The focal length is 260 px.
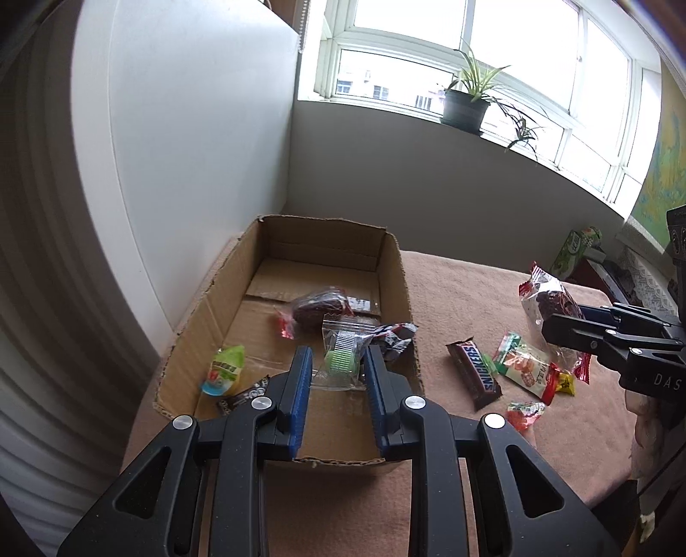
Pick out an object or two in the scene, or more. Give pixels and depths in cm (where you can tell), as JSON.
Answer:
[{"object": "green-red packet", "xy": [525, 366], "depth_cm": 23.5}, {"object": "red-and-dark pastry packet", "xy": [315, 309], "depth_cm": 23.9}, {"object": "small red packet", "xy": [525, 414], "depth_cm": 18.1}, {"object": "cardboard box", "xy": [398, 274], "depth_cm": 25.5}, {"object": "green jelly cup", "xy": [225, 371], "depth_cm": 18.1}, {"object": "dark candy", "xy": [242, 399]}]

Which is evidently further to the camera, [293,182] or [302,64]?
[293,182]

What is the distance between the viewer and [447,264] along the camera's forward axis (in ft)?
1.250

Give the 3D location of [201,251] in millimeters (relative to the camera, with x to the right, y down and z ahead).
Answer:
(-171, -42, 298)

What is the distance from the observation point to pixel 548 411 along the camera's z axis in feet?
0.649

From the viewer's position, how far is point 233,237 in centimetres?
39.5

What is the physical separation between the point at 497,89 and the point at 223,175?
5.121ft

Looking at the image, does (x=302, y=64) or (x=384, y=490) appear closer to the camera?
(x=384, y=490)

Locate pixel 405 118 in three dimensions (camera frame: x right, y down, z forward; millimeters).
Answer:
(183, -452, 598)

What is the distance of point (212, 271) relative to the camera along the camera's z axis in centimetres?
32.1

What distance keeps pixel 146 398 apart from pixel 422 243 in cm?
84.7

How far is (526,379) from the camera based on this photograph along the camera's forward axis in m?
0.226

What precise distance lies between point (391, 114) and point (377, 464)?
744 millimetres

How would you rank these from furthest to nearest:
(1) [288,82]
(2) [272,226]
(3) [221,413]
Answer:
(1) [288,82]
(2) [272,226]
(3) [221,413]

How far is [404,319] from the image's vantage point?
0.213 meters

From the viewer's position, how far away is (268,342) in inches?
9.38

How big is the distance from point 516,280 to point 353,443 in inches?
14.92

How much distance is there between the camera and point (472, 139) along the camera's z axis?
0.609 meters
